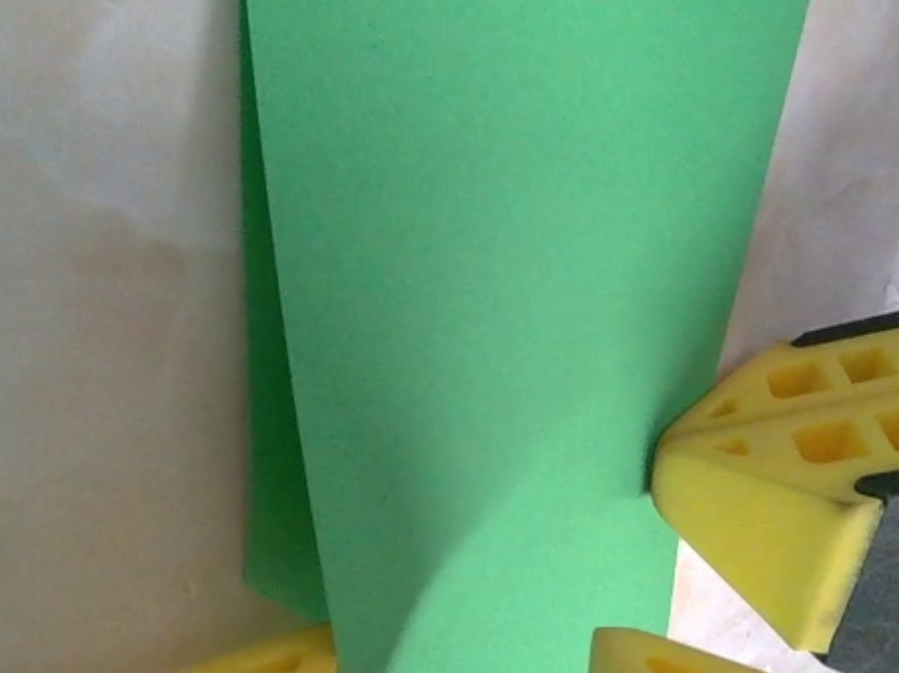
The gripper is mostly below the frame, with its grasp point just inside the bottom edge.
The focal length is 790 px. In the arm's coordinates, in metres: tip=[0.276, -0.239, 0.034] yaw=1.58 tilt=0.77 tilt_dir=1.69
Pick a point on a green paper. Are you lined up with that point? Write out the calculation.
Green paper: at (519, 91)
Where the gripper would land if lowered straight down: (386, 598)
Error right in the picture: about 0.025 m
Error up in the picture: about 0.064 m
Picture right, in the arm's axes = (cos(yaw), sin(yaw)) = (cos(1.58), sin(1.58)) = (-0.009, 1.000)
Picture up, in the arm's axes = (-sin(yaw), cos(yaw)) = (-1.000, -0.009)
Move = error right * picture right + error up * picture up = 0.025 * (-0.009, 1.000) + 0.064 * (-1.000, -0.009) = (-0.064, 0.024) m
Target = tip + move = (0.276, -0.239) + (-0.064, 0.024) = (0.212, -0.215) m
Length of the move = sqrt((-0.064)^2 + 0.024^2) = 0.068 m
Lined up (within 0.02 m)? 0.068 >= 0.02, so no
